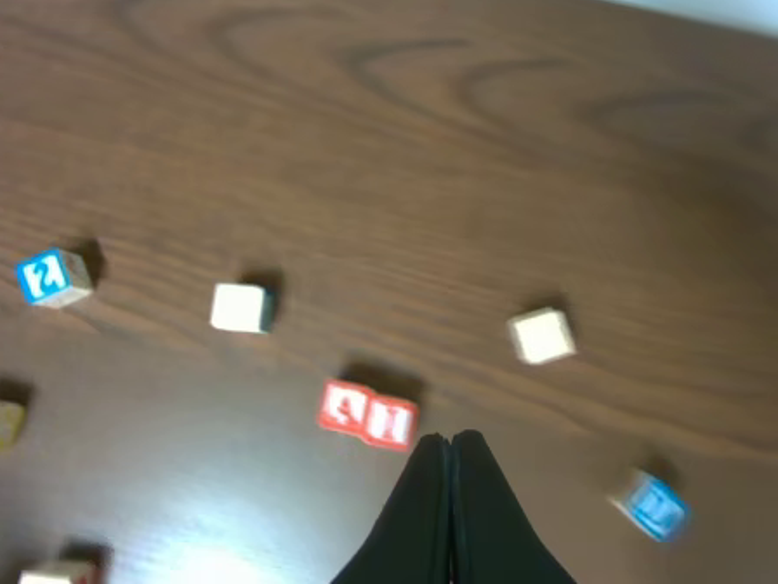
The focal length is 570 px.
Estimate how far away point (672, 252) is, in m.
0.435
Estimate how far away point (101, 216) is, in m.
0.420
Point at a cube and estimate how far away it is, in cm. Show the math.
Position in the image: (52, 273)
Opposite edges: (43, 253), (64, 305)
Size in pixels = sqrt((64 - 43)^2 + (305 - 253)^2) = 56 px
True size: about 3.8 cm
Depth = focal length * true size / size in pixels = 570 * 3.8 / 56 = 38.7 cm
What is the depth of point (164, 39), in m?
0.445
